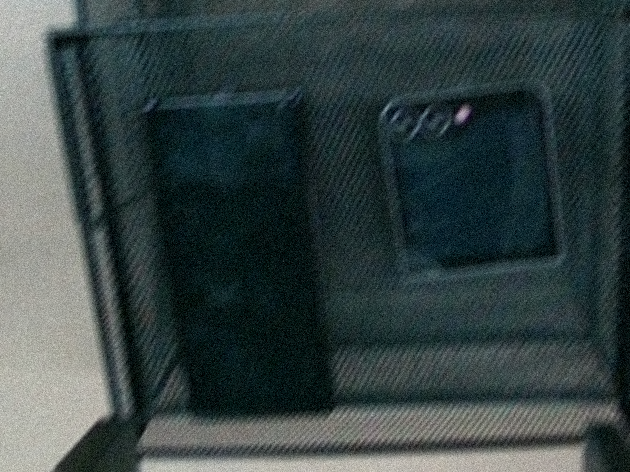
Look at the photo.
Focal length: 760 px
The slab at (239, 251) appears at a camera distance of 0.34m.
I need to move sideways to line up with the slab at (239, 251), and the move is 0.07m left.
